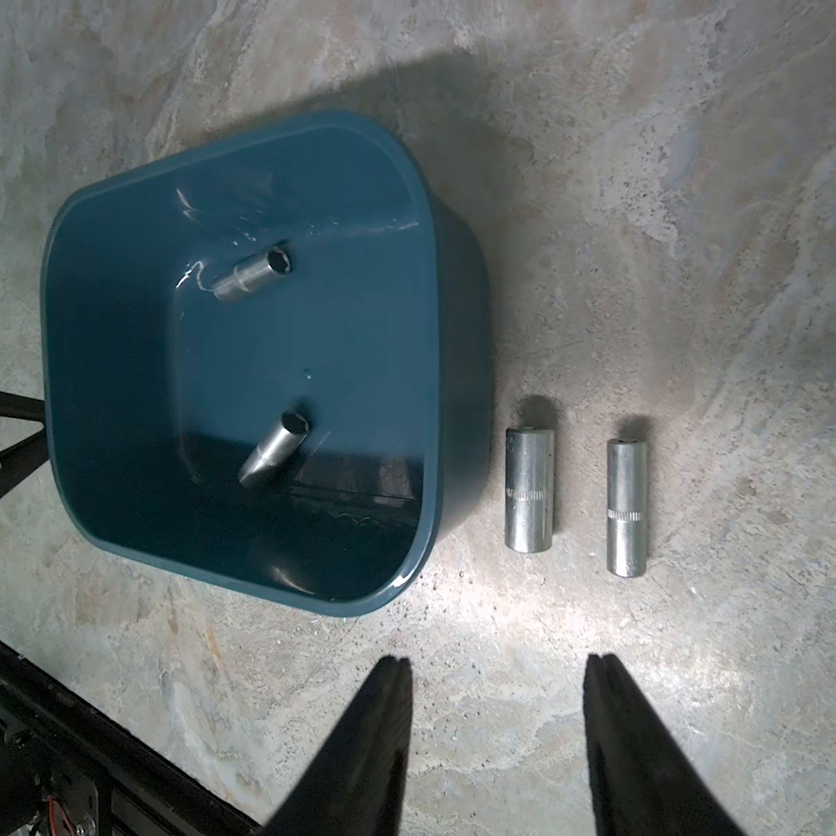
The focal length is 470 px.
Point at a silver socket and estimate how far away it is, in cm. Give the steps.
Pixel: (531, 442)
Edge pixels: (529, 552), (530, 428)
Size in the image = √((530 − 529)² + (552 − 428)²) = 124 px
Actual size ≈ 4.6 cm
Distance = focal length × actual size ÷ size in the image = 470 × 4.6 ÷ 124 = 17.4 cm
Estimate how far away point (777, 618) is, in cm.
16.5
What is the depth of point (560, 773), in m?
0.21
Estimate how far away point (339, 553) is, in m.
0.20
